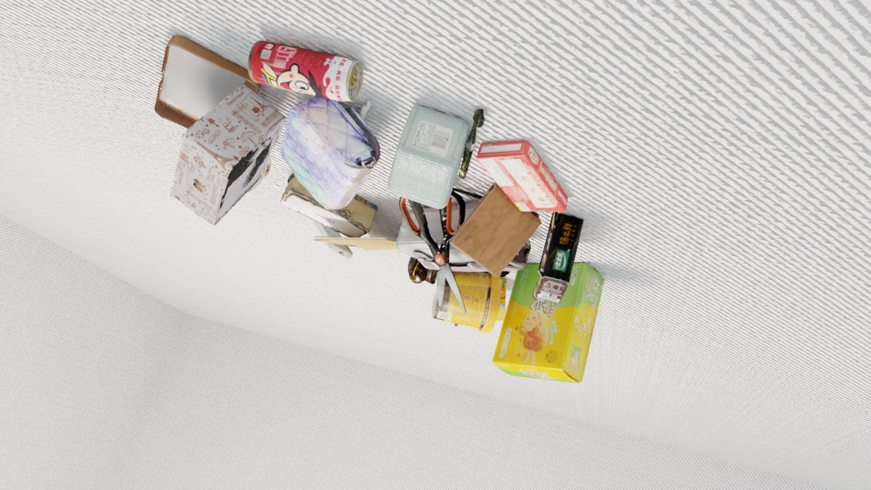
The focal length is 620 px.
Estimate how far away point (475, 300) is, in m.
1.138
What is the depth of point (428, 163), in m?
0.796
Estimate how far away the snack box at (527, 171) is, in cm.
88.2
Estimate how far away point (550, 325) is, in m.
1.117
